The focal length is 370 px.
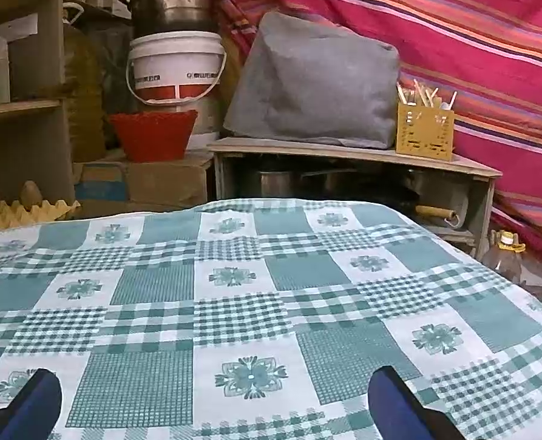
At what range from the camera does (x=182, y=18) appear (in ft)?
3.218

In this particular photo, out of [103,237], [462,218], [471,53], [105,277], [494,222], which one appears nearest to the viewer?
[105,277]

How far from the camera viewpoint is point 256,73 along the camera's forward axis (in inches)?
41.14

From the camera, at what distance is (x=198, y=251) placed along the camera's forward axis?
0.436m

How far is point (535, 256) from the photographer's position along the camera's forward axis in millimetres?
1353

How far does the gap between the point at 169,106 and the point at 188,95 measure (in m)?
0.064

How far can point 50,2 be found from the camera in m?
0.694

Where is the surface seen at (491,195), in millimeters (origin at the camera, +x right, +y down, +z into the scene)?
(595, -83, 882)

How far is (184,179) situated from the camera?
824mm

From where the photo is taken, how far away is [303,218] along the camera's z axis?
57.0 centimetres

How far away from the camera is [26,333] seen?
0.859ft

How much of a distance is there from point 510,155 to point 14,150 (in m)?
1.602

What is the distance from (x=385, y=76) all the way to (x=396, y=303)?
0.765 m

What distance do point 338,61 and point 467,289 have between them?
2.457ft

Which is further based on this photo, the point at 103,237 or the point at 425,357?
the point at 103,237

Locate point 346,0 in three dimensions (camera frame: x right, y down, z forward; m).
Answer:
(0.285, -0.755, 1.113)

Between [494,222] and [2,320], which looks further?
[494,222]

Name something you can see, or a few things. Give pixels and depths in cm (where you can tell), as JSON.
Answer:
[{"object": "white bucket", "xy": [176, 64], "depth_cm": 101.5}, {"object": "striped pink curtain", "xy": [486, 33], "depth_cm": 108.8}, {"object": "red basket", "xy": [152, 133], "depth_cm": 87.4}, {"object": "low cabinet", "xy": [348, 161]}]
